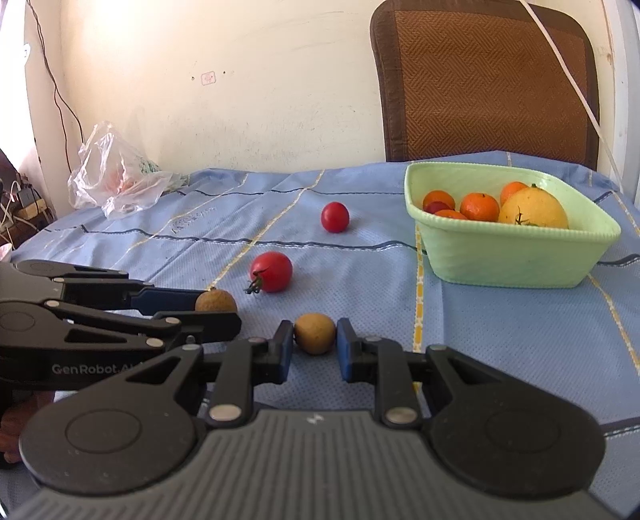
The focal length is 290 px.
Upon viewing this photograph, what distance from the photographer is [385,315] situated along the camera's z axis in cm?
17.7

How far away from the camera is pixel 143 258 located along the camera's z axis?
294 mm

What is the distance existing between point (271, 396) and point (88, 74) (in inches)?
36.17

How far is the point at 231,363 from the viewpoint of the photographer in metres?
0.081

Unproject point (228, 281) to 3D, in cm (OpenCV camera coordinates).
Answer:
(-6.8, 2.0, 23.3)

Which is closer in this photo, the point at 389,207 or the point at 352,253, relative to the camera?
the point at 352,253

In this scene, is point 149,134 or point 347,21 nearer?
point 347,21

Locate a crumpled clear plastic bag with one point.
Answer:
[116, 180]

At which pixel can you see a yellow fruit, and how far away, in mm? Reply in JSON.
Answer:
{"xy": [534, 210], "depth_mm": 167}

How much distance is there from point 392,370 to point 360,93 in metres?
0.456

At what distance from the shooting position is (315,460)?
4.3 centimetres

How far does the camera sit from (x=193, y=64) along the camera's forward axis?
46.7 centimetres

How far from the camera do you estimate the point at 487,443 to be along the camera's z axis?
0.041m

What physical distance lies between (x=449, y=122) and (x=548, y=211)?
0.279 meters

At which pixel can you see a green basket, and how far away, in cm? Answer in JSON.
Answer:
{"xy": [508, 256], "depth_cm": 15.9}

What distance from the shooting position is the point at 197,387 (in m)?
0.079

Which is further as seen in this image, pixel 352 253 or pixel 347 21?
pixel 347 21

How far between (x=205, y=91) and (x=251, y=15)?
6.95 inches

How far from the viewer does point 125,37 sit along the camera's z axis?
453mm

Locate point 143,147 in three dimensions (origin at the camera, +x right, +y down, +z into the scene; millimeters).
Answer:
(-411, -267, 607)
